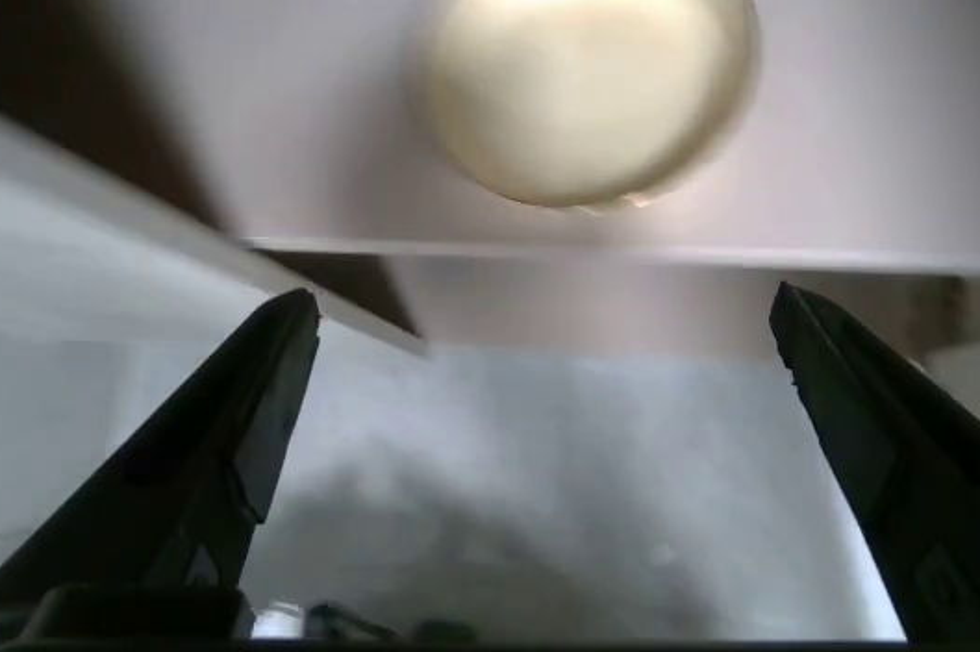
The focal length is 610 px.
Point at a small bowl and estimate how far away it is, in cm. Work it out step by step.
Pixel: (590, 87)
Edge pixels: (430, 99), (747, 99)
Apparent size = 747 - 430 = 317 px
True size ~ 14.3 cm
Distance from the camera = focal length * true size / apparent size = 610 * 14.3 / 317 = 27.5 cm
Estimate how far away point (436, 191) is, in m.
0.299
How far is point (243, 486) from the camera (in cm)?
8.5
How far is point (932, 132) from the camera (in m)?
0.252
